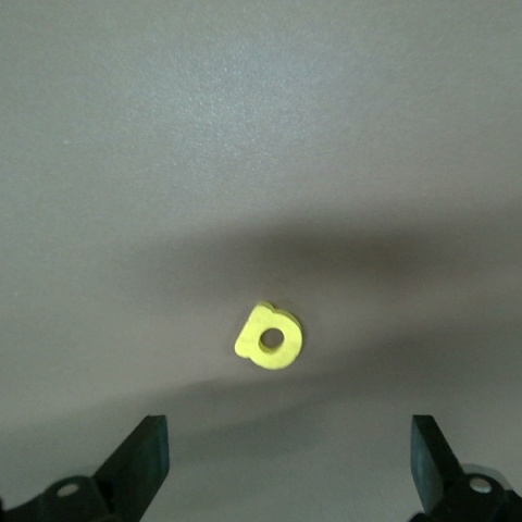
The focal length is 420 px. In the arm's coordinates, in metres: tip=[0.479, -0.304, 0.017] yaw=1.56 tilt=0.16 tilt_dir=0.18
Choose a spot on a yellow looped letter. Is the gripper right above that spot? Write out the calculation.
Yellow looped letter: pixel (268, 336)
Where the gripper would land: (291, 391)
Gap right in the picture ≈ -0.009 m
Gap up in the picture ≈ 0.027 m
Picture right, in the arm's axes = (cos(yaw), sin(yaw)) = (cos(1.56), sin(1.56)) = (0.011, 1.000)
Picture up, in the arm's axes = (-sin(yaw), cos(yaw)) = (-1.000, 0.011)
Move = gap right × picture right + gap up × picture up = -0.009 × (0.011, 1.000) + 0.027 × (-1.000, 0.011) = (-0.027, -0.009) m
Goal = tip + move = (0.479, -0.304) + (-0.027, -0.009) = (0.452, -0.313) m
Distance to move = √((-0.027)² + (-0.009)²) = 0.028 m
Lined up (within 0.02 m)? 0.028 ≥ 0.02, so no
